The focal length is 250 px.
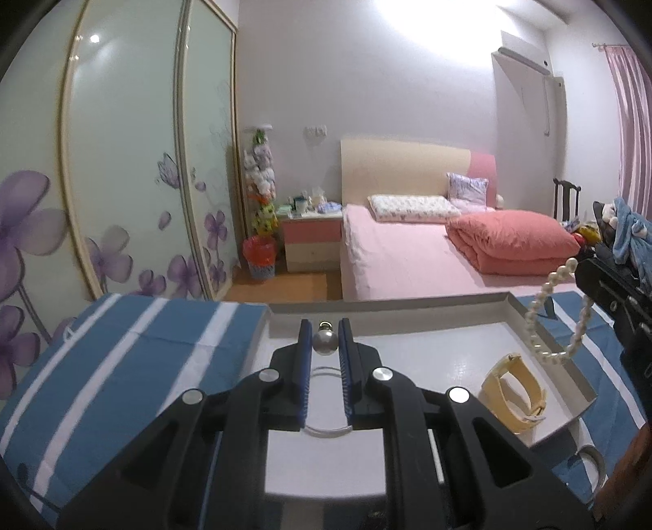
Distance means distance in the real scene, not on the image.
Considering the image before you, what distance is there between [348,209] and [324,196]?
0.26 meters

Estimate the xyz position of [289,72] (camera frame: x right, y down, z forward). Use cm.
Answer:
(-30.3, -159.9, 161.1)

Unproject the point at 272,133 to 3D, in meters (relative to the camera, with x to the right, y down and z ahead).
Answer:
(-0.444, -1.091, 1.842)

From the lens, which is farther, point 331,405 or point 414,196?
point 414,196

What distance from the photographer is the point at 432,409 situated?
0.07 metres

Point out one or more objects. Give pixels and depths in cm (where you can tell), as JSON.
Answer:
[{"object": "cream-yellow watch", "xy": [515, 398], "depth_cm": 16.4}, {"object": "nightstand", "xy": [311, 241], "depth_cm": 185.8}, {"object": "silver pearl pendant", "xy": [324, 341], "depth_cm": 11.7}, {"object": "pink bed", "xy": [428, 253], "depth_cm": 121.0}, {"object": "bracelet", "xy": [546, 321]}, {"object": "blue-and-white striped cloth", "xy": [122, 354], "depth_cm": 22.6}]

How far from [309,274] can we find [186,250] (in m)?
0.96

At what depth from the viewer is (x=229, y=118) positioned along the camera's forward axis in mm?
1672

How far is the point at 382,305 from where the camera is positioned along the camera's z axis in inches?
11.06

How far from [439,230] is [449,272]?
553 mm

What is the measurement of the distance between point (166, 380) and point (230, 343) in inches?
3.55

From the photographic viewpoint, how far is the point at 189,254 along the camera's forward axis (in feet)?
4.27

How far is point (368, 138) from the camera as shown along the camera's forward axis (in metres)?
1.85

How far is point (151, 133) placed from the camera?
33.43 inches

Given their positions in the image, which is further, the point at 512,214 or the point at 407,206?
the point at 407,206

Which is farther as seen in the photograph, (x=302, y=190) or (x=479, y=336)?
(x=302, y=190)

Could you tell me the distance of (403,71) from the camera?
157.2cm

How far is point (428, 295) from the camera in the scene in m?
0.89
